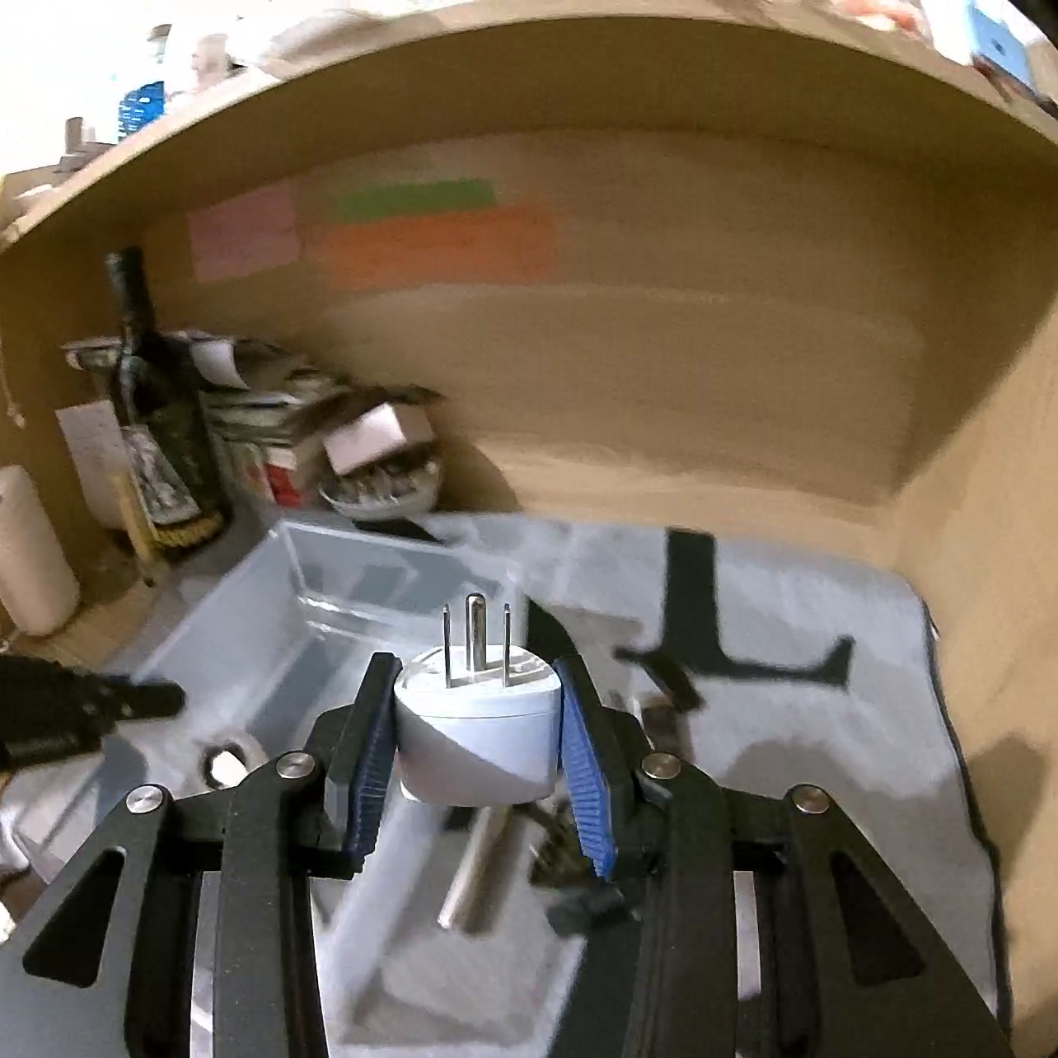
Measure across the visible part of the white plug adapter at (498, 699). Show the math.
Actual size ≈ 3.5 cm
Edge pixels: (396, 703), (560, 697)
Apparent size = √((560 − 396)² + (703 − 697)²) = 164 px
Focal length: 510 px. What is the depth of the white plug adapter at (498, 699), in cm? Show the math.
Depth = focal length × actual size ÷ apparent size = 510 × 3.5 ÷ 164 = 10.9 cm
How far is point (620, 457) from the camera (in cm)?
42.5
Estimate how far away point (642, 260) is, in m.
0.328
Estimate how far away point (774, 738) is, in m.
0.239
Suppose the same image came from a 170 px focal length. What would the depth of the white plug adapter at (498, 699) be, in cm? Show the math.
Depth = focal length × actual size ÷ apparent size = 170 × 3.5 ÷ 164 = 3.6 cm
